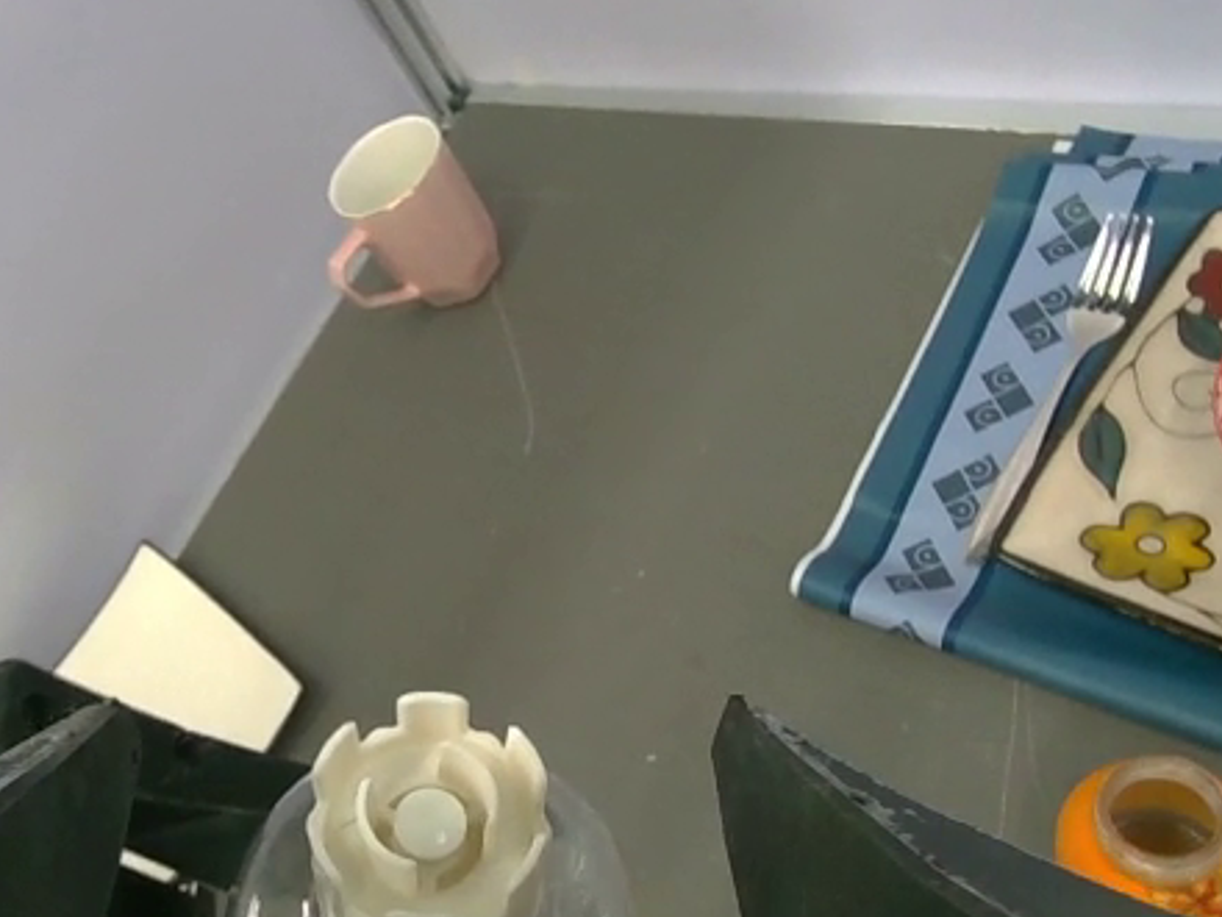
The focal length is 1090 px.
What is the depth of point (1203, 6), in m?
0.540
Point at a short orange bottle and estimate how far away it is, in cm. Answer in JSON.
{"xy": [1153, 826], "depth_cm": 36.0}
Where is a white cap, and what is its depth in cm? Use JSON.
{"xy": [431, 832], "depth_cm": 14.3}
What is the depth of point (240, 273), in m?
0.836
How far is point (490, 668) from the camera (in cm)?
63.0
